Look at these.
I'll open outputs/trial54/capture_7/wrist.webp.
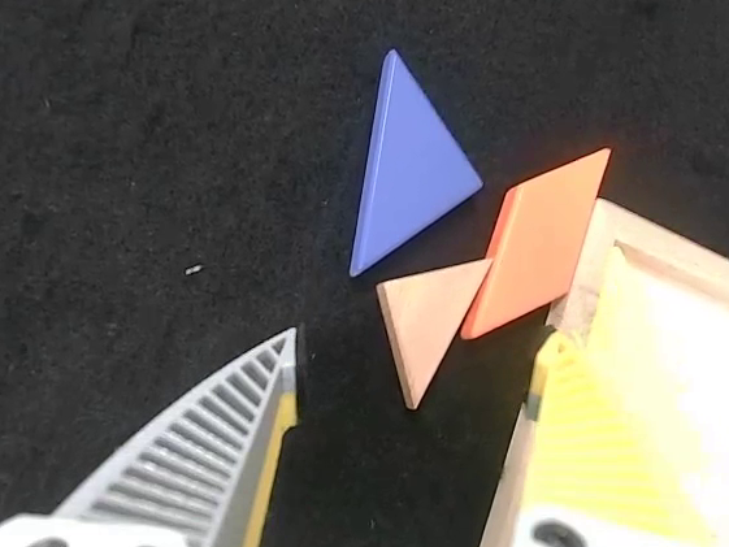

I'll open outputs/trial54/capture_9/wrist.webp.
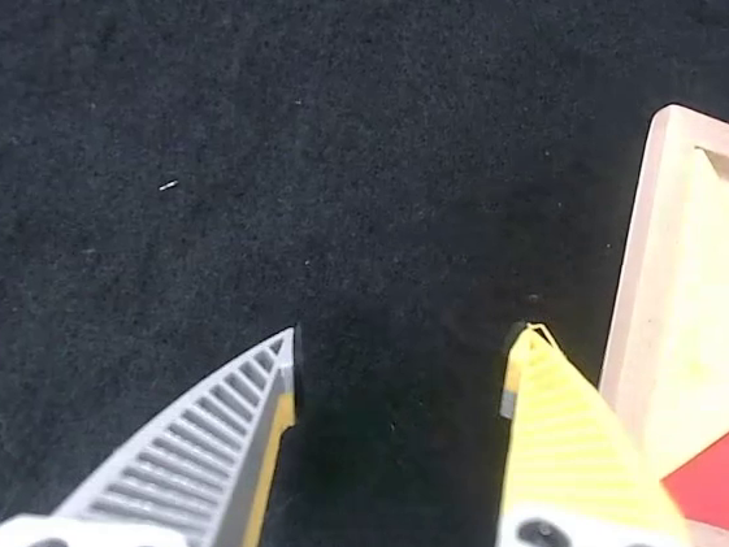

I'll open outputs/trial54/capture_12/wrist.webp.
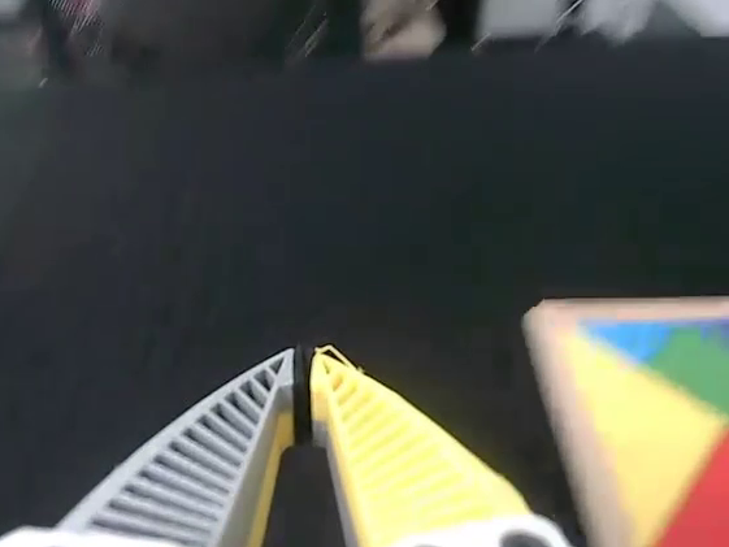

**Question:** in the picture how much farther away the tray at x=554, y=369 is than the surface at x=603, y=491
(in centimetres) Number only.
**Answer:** 3.5

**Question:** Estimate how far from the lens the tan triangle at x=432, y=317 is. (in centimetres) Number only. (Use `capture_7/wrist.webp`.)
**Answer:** 16.6

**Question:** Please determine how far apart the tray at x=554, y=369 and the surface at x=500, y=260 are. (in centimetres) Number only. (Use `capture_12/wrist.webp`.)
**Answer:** 6.3

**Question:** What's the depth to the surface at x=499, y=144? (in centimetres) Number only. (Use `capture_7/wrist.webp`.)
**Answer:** 18.4

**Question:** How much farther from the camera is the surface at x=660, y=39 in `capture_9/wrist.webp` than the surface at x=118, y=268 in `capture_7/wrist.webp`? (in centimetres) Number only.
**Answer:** 3.2

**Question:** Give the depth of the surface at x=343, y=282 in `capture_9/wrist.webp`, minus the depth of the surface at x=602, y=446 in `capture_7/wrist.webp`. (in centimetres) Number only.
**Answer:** 4.7

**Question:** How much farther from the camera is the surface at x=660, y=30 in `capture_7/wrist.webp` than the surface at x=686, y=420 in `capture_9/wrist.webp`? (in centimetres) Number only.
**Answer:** 4.2

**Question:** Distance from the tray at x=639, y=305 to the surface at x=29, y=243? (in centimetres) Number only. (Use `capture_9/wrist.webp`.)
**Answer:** 15.6

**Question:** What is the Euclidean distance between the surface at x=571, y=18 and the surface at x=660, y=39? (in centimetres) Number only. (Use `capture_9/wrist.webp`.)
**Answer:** 2.9

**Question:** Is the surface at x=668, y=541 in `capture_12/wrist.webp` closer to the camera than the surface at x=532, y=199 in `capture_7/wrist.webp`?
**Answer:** No.

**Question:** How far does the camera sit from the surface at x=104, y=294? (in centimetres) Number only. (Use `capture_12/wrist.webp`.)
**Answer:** 28.4

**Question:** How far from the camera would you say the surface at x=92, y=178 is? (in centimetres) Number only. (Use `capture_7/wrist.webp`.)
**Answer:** 15.1

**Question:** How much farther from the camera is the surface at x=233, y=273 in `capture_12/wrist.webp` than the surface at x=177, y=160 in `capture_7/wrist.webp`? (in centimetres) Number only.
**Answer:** 13.4

